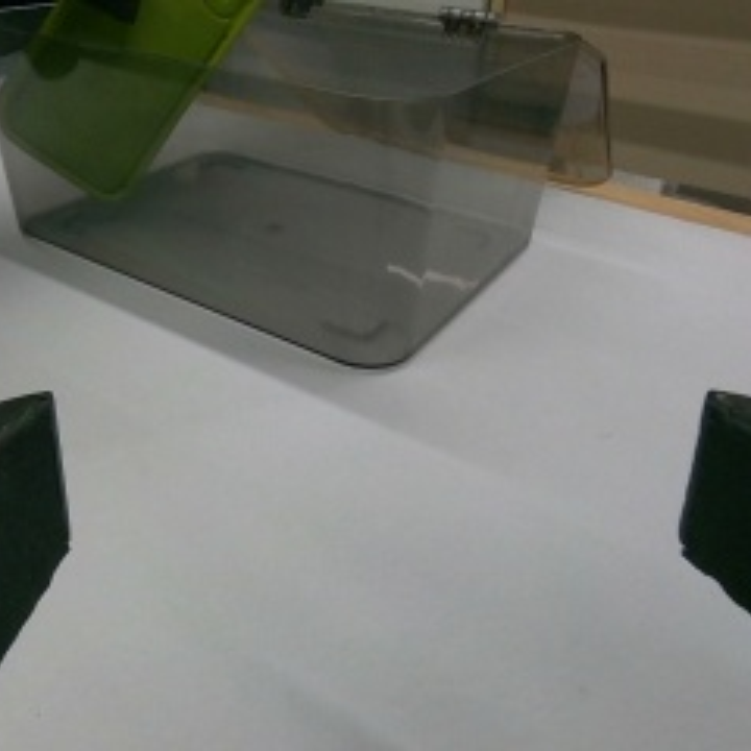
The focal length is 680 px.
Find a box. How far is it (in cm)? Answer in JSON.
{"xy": [295, 164], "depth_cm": 22.5}
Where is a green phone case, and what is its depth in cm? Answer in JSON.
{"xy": [101, 86], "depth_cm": 25.8}
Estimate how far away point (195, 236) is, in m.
0.270
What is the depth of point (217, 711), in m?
0.150
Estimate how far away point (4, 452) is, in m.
0.074
